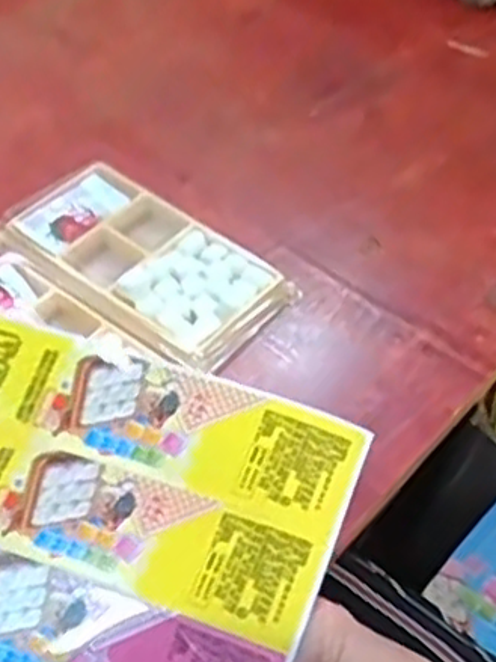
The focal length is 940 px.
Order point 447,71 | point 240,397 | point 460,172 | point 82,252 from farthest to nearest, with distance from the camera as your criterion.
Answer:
point 447,71 → point 460,172 → point 82,252 → point 240,397

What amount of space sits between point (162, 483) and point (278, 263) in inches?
7.53

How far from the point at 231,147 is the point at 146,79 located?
3.19 inches

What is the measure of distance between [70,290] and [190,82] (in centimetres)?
19.7

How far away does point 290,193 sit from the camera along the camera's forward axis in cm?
51.6

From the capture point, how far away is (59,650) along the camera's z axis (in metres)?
0.300

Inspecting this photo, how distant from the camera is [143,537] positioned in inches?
12.35

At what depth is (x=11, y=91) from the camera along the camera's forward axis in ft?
1.832

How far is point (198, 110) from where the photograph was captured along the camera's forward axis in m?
0.564

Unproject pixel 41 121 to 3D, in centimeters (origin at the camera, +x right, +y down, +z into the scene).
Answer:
(-11.7, -11.8, 54.4)

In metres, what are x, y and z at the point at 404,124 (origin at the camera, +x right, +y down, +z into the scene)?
(0.092, -0.120, 0.562)

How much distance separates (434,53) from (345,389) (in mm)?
279

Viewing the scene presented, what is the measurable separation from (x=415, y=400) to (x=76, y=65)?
30.2cm

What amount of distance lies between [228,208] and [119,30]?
0.183 meters

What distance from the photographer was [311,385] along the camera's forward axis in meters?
0.436

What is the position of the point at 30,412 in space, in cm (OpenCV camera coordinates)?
(-8.0, 3.0, 34.5)

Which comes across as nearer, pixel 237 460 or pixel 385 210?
pixel 237 460

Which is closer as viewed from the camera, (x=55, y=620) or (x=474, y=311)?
(x=55, y=620)

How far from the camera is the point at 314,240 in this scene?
498 mm

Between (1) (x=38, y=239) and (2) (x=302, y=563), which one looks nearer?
(2) (x=302, y=563)

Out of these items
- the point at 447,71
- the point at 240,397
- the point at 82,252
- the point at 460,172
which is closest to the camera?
the point at 240,397

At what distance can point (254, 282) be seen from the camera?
462 mm

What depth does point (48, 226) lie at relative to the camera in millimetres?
469
